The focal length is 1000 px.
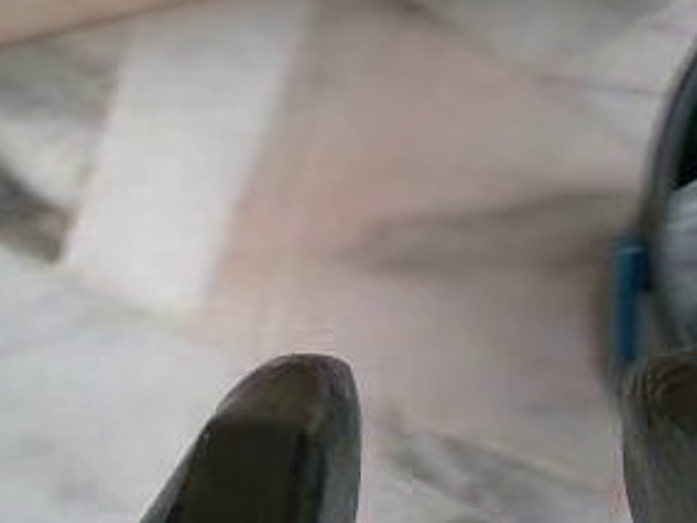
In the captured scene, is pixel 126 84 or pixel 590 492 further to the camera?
pixel 126 84

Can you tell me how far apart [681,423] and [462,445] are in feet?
1.949

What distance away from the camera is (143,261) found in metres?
0.705

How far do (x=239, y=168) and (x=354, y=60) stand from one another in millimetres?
114

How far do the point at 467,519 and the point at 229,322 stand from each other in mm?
209

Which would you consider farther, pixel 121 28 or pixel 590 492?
pixel 121 28

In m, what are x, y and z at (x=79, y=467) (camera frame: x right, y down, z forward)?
(-0.179, 0.140, 0.679)

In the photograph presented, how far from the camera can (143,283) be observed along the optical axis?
70.2 cm

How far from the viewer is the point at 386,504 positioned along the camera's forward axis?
2.155 feet

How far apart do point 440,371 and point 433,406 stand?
0.024 meters

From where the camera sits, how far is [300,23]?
28.99 inches

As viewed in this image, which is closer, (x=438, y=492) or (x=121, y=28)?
(x=438, y=492)

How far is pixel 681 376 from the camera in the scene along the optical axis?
0.090 metres

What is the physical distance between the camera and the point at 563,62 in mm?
723

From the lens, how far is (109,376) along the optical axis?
690mm

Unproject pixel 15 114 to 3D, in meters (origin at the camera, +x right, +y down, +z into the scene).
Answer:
(-0.234, -0.102, 0.734)

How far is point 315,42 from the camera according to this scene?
2.404 ft

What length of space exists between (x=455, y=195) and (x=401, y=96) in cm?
8.2

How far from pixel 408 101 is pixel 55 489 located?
36.0 centimetres

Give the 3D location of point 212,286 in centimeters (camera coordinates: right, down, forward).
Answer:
(-9.2, 1.9, 69.9)

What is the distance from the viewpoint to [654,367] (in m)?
0.095
